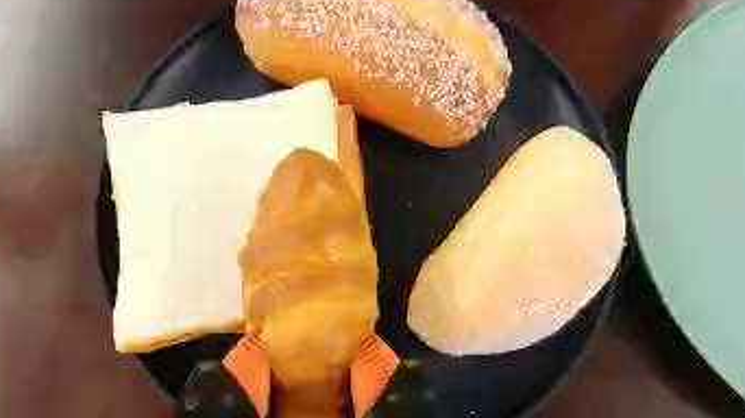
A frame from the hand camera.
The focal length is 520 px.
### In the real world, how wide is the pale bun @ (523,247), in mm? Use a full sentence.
To fit around the pale bun @ (523,247), the fingers should spread 62 mm.

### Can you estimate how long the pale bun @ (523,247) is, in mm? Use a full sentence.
The longest measurement of the pale bun @ (523,247) is around 104 mm.

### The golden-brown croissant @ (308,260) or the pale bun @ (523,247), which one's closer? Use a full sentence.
Comparing the pale bun @ (523,247) with the golden-brown croissant @ (308,260), the nearer to the camera is the golden-brown croissant.

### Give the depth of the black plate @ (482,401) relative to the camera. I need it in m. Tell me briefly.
The black plate @ (482,401) sits 0.234 m from the camera.

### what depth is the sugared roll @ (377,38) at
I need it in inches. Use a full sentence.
From where the picture was taken, the sugared roll @ (377,38) is about 9.0 in away.

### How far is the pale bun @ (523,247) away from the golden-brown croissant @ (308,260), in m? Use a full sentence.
The actual distance between the pale bun @ (523,247) and the golden-brown croissant @ (308,260) is close to 0.092 m.

